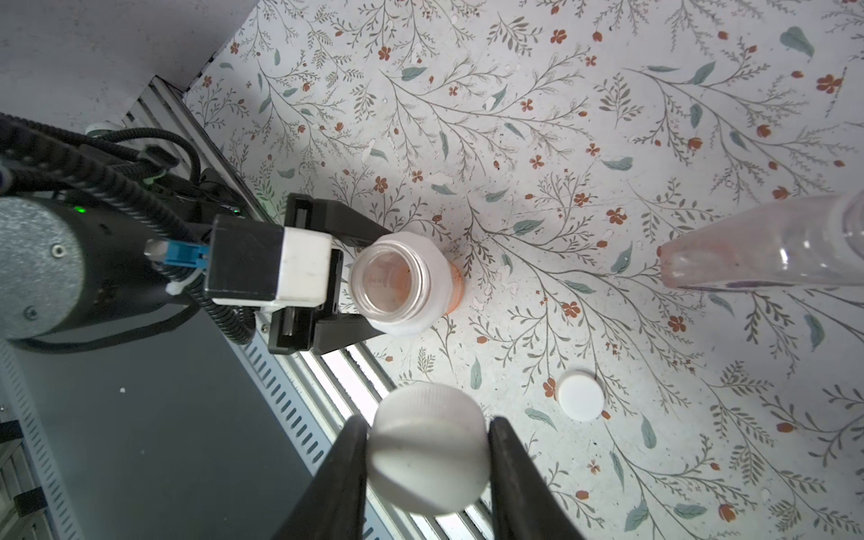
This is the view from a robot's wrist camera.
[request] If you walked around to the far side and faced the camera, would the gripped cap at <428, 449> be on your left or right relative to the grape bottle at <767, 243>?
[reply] Right.
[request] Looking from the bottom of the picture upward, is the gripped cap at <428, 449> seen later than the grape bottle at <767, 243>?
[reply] No.
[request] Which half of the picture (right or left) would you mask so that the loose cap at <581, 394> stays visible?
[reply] Left.
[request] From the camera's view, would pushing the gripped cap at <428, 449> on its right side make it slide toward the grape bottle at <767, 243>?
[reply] No.
